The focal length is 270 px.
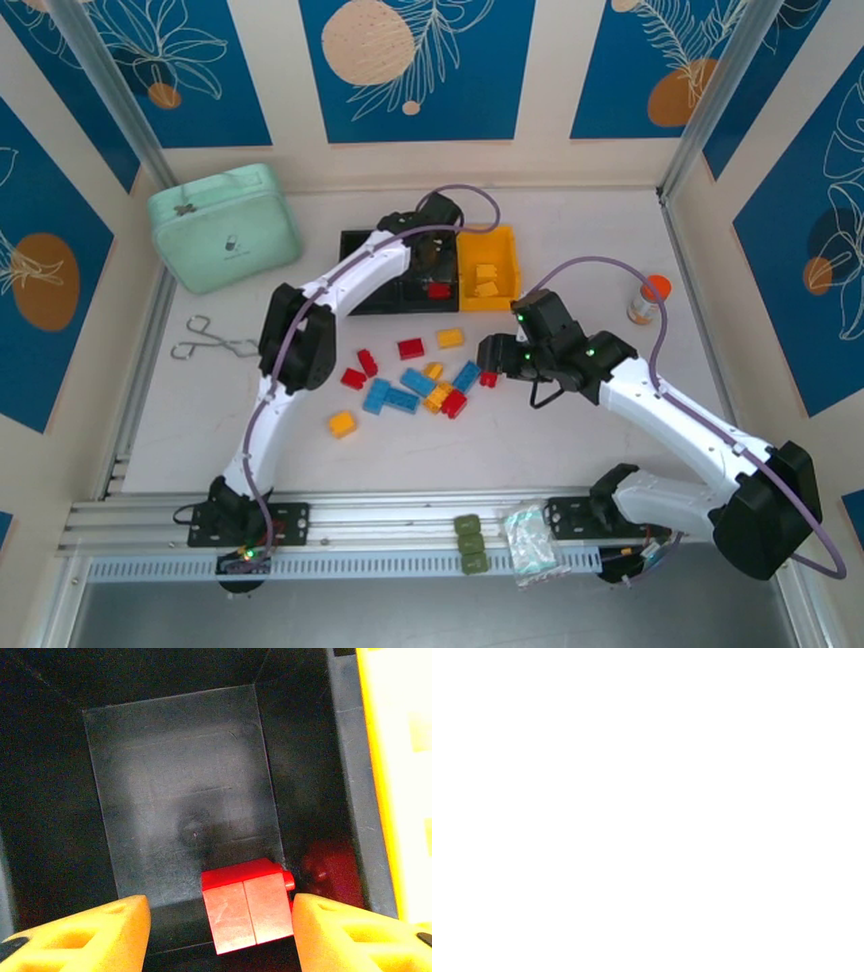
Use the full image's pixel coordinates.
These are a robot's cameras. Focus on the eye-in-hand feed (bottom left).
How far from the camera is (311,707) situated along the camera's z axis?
9.2 cm

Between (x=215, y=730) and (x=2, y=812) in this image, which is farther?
(x=215, y=730)

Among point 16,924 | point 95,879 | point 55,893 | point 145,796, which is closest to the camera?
point 16,924

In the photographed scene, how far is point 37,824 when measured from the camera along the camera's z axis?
0.09 meters

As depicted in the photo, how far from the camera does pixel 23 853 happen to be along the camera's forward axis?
0.08m

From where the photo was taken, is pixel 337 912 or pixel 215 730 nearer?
pixel 337 912

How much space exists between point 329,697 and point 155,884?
12.5 cm

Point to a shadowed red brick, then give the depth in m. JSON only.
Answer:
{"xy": [247, 907], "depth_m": 0.124}

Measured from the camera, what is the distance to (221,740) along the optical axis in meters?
0.15

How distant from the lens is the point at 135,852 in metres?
0.15

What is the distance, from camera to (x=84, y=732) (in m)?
0.14

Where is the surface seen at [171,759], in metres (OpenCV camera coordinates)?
(-0.025, -0.028, 0.149)

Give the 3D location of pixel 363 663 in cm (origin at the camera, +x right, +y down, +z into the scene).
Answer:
(4.3, -4.3, 7.7)

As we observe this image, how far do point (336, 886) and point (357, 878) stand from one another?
1.8 cm

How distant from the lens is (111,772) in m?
0.15

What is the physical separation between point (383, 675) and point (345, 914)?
2.74 inches

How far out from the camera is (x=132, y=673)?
0.389ft
